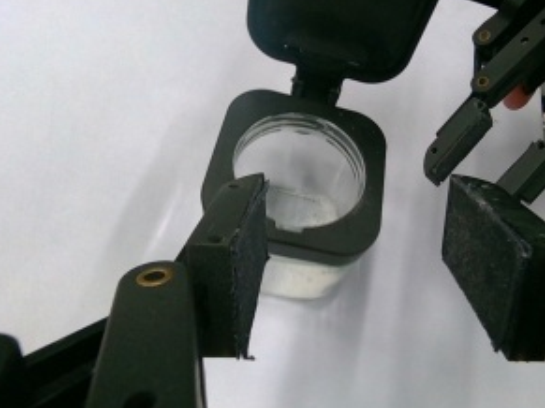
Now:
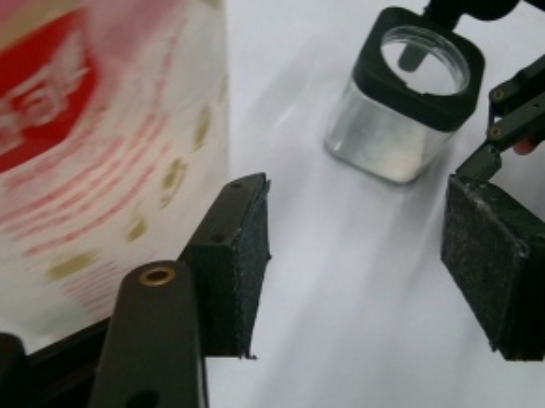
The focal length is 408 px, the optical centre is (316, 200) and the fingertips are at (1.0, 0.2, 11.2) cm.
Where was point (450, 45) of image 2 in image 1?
[335, 128]
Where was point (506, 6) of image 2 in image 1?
[404, 53]
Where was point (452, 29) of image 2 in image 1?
[335, 102]
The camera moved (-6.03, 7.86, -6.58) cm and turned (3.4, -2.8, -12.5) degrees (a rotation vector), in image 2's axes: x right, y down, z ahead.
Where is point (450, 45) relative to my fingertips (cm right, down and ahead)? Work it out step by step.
In image 1: (335, 128)
Lens distortion: small
With the camera's turn undone = (335, 128) rotated by (-3.4, 2.8, 12.5) degrees = (367, 160)
Disparity in y = 160 - 45 = 115 px
Pixels from centre = 160 - 200 = -40 px
Depth = (focal length · move down - pixels from centre · move ahead) / disparity = (408 · 7.86 - (-40) · (-6.58)) / 115 = (3206.88 - 263.2) / 115 = 2943.68 / 115 = 25.6 cm
Right of the camera = (x - centre x) · depth / focal length = (450 - 316) · 25.6 / 408 = 8.4 cm
Down from the camera = (y - centre y) · depth / focal length = (45 - 200) · 25.6 / 408 = -9.7 cm
From the fingertips = (right, down, depth) - fingertips = (8.4, -9.7, 25.6) - (1.0, 0.2, 11.2) = (7.4, -9.9, 14.4) cm
Would closing now pinch that exact spot? no
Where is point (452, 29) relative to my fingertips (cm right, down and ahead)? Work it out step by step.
In image 1: (335, 102)
Lens distortion: small
With the camera's turn undone = (335, 102) rotated by (-3.4, 2.8, 12.5) degrees = (373, 135)
Disparity in y = 135 - 29 = 106 px
Pixels from centre = 135 - 200 = -65 px
Depth = (focal length · move down - pixels from centre · move ahead) / disparity = (408 · 7.86 - (-65) · (-6.58)) / 106 = (3206.88 - 427.7) / 106 = 2779.18 / 106 = 26.2 cm
Right of the camera = (x - centre x) · depth / focal length = (452 - 316) · 26.2 / 408 = 8.7 cm
Down from the camera = (y - centre y) · depth / focal length = (29 - 200) · 26.2 / 408 = -11.0 cm
From the fingertips = (right, down, depth) - fingertips = (8.7, -11.0, 26.2) - (1.0, 0.2, 11.2) = (7.7, -11.2, 15.0) cm
Would closing now pinch that exact spot? no
